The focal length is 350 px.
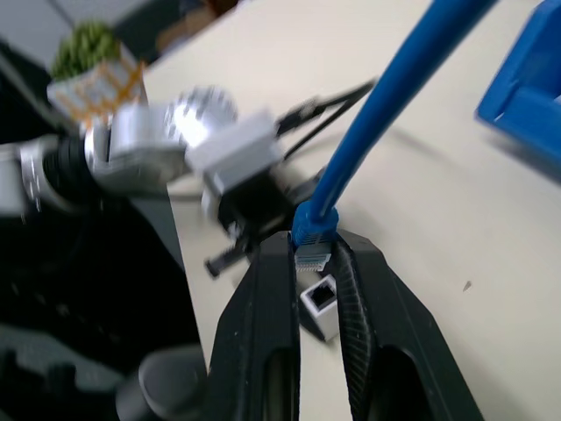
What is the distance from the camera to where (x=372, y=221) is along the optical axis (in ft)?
0.842

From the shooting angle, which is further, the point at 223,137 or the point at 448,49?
the point at 223,137

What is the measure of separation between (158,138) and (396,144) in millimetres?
191

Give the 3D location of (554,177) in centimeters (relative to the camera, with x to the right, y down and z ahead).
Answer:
(18.3, -2.1, 22.3)

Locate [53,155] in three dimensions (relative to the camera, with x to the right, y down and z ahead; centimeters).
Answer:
(-17.8, -4.3, 27.5)

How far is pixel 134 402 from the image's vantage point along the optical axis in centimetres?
36.2

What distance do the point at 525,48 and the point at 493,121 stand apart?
0.043 metres

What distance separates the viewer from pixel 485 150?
0.252 metres

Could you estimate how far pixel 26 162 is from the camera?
0.901 ft

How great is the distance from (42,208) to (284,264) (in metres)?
0.292

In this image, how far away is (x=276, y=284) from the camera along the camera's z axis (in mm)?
70

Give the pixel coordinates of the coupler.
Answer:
[320, 303]

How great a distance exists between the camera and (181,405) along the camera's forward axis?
14.49 inches

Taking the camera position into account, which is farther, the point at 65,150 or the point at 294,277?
the point at 65,150

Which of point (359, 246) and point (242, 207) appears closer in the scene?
point (359, 246)

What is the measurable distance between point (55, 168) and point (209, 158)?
175mm

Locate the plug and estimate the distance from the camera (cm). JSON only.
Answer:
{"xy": [311, 254], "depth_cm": 9.7}

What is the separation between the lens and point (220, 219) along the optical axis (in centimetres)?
22.2

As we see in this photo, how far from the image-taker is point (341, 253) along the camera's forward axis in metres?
0.083
